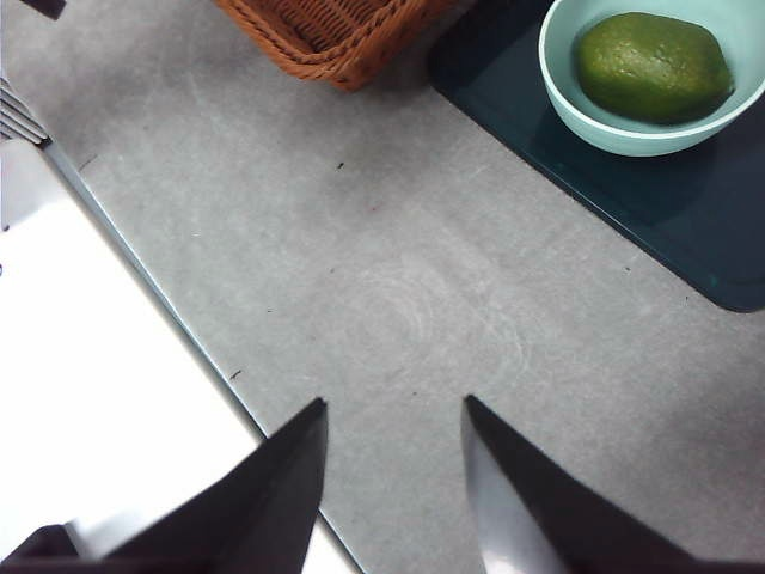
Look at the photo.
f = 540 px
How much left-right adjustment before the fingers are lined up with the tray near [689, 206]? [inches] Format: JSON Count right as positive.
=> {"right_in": 6.8}
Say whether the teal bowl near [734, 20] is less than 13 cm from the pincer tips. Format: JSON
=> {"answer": false}
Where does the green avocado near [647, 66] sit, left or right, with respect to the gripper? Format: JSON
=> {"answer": "right"}
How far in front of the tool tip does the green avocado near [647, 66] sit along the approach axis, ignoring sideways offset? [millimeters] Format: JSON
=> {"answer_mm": 210}
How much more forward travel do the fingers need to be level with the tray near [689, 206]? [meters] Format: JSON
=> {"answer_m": 0.205}
